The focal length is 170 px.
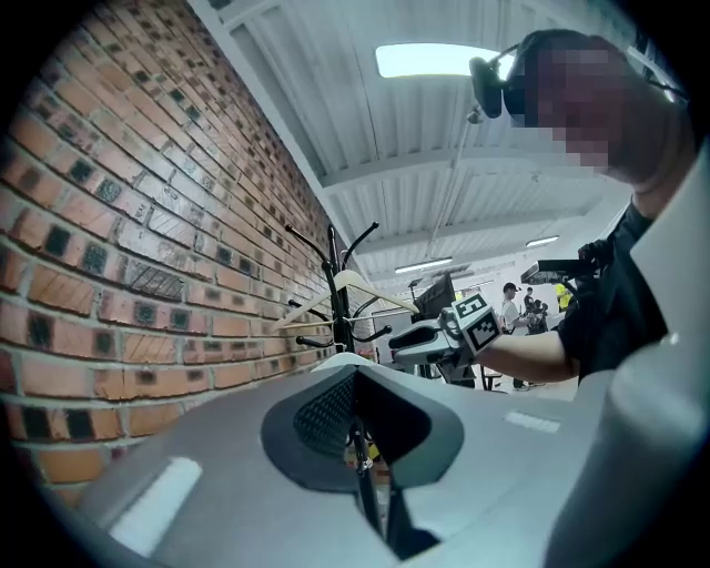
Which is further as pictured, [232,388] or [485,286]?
[485,286]

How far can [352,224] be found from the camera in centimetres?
244.8

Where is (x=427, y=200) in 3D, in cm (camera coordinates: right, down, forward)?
(101.2, -115.3, 209.3)

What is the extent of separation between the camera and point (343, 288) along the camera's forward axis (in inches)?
19.88

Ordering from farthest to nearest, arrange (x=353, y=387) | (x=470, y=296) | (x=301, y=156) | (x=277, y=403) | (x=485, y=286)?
(x=485, y=286) > (x=301, y=156) > (x=470, y=296) > (x=353, y=387) > (x=277, y=403)

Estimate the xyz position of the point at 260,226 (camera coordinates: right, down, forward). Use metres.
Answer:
(-0.350, -0.207, 0.554)

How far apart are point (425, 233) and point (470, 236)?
41.38 inches

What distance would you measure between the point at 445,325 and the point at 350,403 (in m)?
0.255

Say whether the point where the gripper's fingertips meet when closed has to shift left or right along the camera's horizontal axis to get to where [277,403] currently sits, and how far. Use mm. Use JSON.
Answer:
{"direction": "left", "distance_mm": 41}

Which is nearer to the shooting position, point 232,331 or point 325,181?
point 232,331

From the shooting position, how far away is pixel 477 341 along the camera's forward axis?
0.228 metres

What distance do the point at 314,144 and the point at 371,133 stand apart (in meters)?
0.516

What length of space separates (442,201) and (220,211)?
2.573 m

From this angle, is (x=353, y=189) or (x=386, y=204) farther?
(x=386, y=204)

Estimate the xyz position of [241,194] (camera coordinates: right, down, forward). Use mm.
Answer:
(-386, -300, 467)

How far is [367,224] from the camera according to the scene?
2506 mm

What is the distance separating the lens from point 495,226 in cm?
247.5

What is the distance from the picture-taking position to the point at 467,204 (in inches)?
86.40

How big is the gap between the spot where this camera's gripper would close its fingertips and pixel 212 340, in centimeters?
39.7

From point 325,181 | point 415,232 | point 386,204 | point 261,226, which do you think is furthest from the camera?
point 415,232

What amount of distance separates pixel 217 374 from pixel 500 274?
5735 mm

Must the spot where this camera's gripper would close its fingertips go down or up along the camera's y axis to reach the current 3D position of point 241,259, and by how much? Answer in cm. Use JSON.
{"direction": "up", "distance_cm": 12.5}

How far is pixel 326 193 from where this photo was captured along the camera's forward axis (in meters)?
1.597

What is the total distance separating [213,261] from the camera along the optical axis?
0.350 m

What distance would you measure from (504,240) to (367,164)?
12.148 feet

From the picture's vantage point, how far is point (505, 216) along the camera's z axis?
244.3cm

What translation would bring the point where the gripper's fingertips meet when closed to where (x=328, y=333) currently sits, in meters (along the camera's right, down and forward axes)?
(-0.167, 0.256, 0.880)
